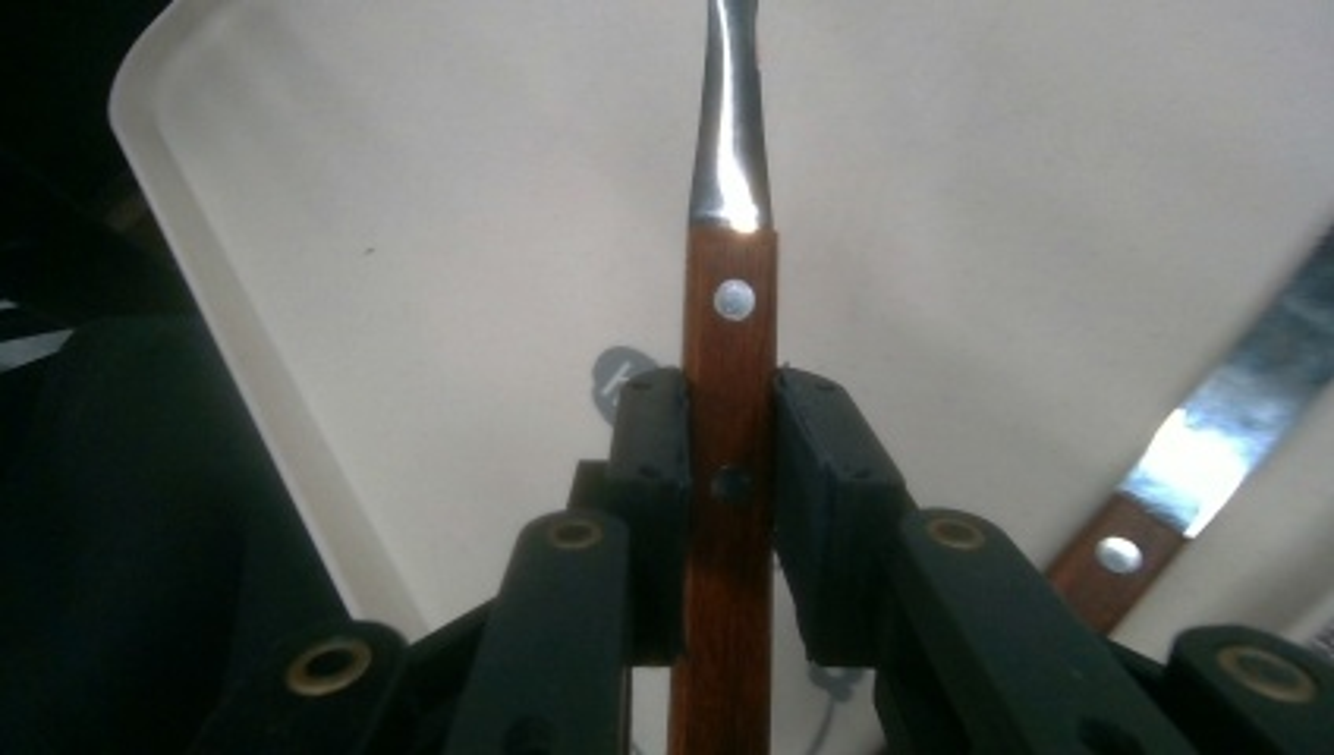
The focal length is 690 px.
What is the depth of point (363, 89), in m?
0.23
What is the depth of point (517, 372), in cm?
17.9
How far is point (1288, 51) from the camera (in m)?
0.14
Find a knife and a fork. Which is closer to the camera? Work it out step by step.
Knife: at (1209, 432), depth: about 12.3 cm
Fork: at (725, 391), depth: about 9.2 cm
Comparison: 9.2 < 12.3
Closer: fork
